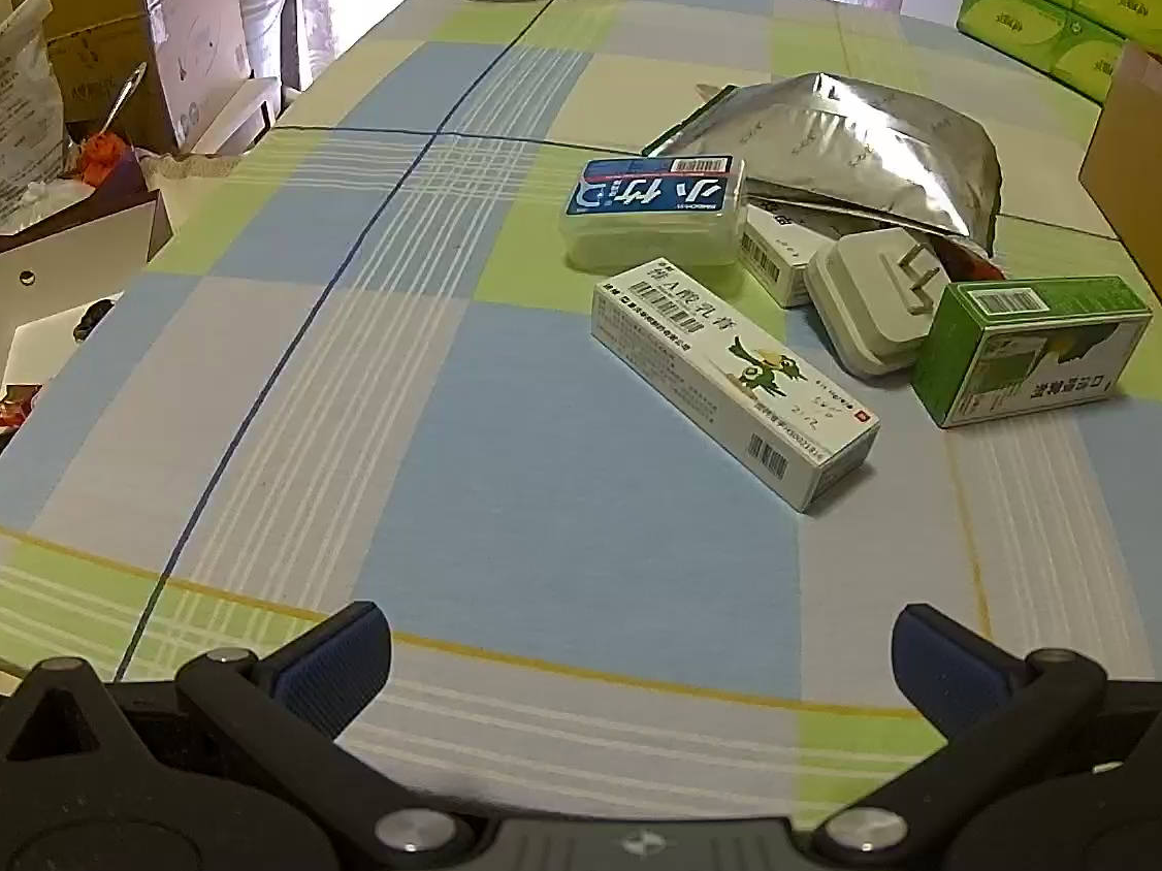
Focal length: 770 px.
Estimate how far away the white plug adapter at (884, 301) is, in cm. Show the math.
Actual size ≈ 6.5 cm
Edge pixels: (854, 234), (913, 365)
Size in pixels = sqrt((913 - 854)^2 + (365 - 234)^2) = 144 px
Distance from the camera = focal length * actual size / size in pixels = 770 * 6.5 / 144 = 34.8 cm
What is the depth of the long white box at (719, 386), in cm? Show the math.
Actual size ≈ 4.6 cm
Edge pixels: (691, 421), (764, 332)
Size in pixels = sqrt((764 - 691)^2 + (421 - 332)^2) = 115 px
Distance from the camera = focal length * actual size / size in pixels = 770 * 4.6 / 115 = 30.8 cm
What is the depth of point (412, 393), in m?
0.308
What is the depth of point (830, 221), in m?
0.374
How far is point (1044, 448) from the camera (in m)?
0.318
